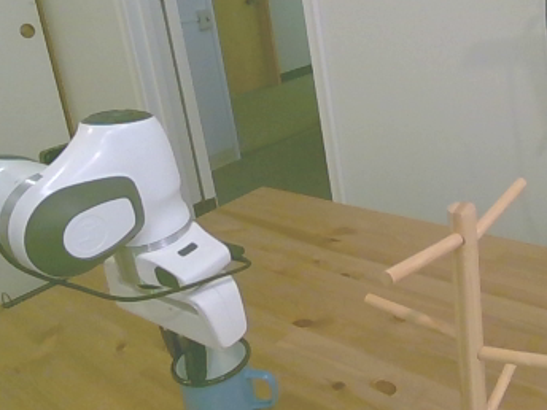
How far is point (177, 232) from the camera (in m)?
0.650
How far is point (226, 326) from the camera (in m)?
0.640
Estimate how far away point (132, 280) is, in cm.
65.0
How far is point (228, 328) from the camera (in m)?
0.642
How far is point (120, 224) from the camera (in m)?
0.580
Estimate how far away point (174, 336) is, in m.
0.708
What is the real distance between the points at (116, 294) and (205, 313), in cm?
17.4
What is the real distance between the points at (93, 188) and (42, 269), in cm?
8.0
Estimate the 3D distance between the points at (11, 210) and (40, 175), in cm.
3.8
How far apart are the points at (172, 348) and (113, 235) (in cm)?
21.4
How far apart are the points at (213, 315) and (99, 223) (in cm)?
15.0
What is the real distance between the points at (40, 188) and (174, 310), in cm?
20.5
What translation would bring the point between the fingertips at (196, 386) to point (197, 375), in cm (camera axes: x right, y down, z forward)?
0.6, -1.9, -1.5
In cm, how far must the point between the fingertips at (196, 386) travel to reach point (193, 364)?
4.6
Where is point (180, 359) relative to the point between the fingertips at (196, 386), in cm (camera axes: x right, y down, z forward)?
-1.2, -4.2, -2.5
